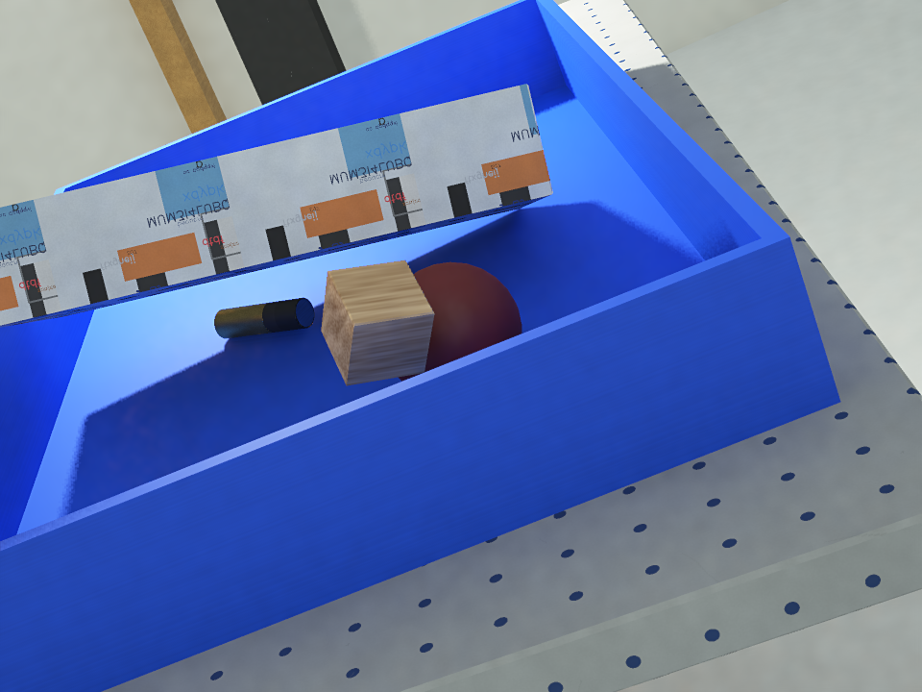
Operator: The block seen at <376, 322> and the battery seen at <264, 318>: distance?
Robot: approximately 26.8cm
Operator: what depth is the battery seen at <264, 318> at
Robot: approximately 88.3cm
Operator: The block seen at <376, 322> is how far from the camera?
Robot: approximately 62.8cm
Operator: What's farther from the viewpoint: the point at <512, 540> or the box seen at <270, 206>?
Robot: the box seen at <270, 206>
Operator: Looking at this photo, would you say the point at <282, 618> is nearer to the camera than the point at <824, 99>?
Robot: yes
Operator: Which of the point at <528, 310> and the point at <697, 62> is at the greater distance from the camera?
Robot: the point at <697, 62>
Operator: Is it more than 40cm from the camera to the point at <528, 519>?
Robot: yes
